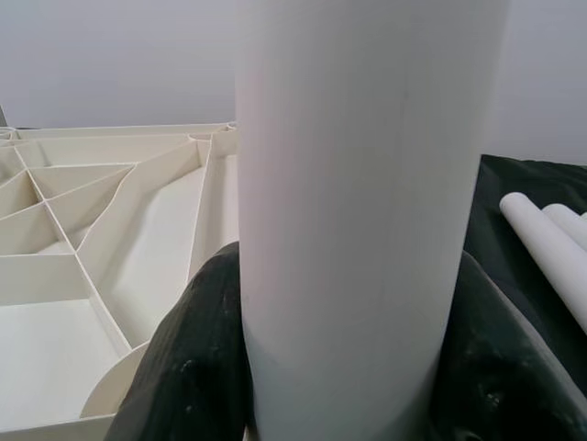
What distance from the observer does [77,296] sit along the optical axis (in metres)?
0.211

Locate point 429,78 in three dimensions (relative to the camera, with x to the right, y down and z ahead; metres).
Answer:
(0.019, -0.019, 0.051)

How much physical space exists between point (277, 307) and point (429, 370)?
0.090ft

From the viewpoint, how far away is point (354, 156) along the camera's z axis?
0.051 metres

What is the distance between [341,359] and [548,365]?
0.030 metres

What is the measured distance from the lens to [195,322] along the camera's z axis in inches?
2.35

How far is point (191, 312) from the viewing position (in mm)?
62

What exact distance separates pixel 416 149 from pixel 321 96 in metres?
0.015

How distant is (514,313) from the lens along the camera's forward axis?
6.1 centimetres

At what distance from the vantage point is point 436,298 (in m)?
0.057

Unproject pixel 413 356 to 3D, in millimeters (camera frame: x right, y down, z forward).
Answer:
(19, 22, 57)

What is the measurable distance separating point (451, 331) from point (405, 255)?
0.057 feet

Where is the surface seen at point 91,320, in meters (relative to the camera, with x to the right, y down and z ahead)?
(-0.109, 0.056, 0.200)

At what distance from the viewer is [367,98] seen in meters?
0.050

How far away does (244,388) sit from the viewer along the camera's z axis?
2.44 inches

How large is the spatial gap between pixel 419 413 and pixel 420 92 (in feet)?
0.170

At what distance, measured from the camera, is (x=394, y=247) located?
0.173ft

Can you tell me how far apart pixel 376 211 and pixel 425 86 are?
1.8cm
